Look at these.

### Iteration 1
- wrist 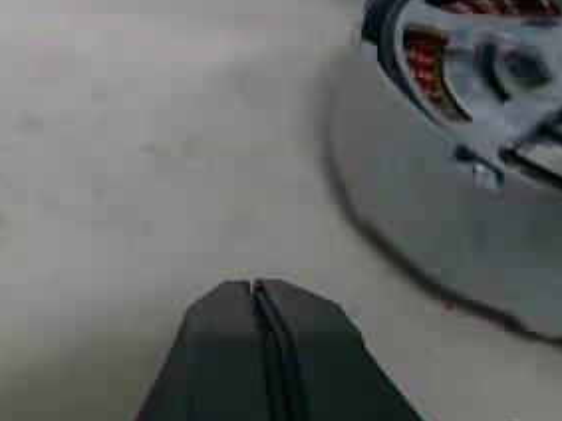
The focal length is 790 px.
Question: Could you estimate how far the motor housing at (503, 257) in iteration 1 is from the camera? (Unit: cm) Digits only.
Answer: 12.2


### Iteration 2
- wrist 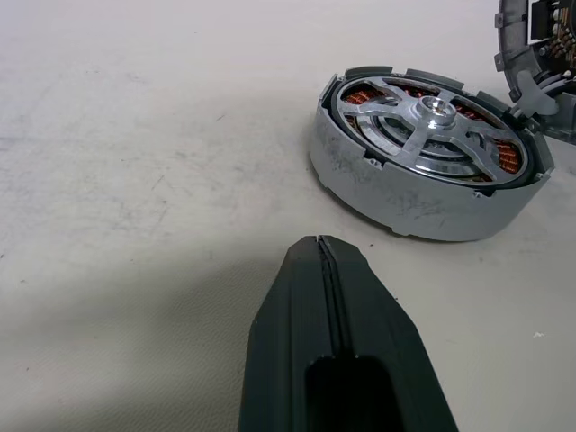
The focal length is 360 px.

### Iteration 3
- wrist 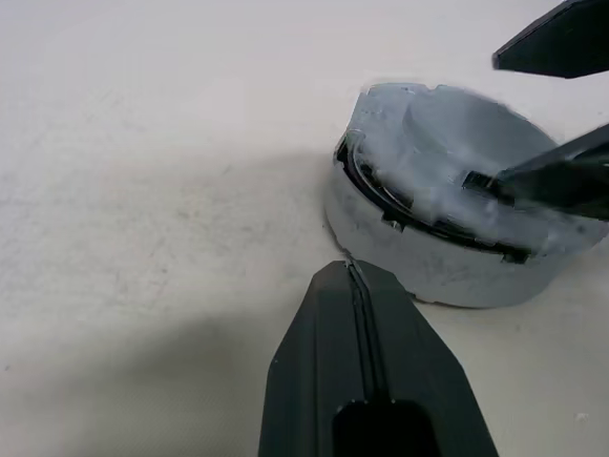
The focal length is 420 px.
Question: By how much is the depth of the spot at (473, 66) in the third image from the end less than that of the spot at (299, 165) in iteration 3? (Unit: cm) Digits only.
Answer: 4.2

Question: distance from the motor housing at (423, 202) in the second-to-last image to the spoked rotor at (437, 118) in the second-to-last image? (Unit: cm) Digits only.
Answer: 3.8

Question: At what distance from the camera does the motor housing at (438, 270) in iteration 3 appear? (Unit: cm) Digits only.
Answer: 12.1

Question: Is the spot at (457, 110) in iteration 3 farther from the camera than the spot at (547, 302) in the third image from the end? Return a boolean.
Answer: true

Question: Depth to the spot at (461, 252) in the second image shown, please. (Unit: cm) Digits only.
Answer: 13.1

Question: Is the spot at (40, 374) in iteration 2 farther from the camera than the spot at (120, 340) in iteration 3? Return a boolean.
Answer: false

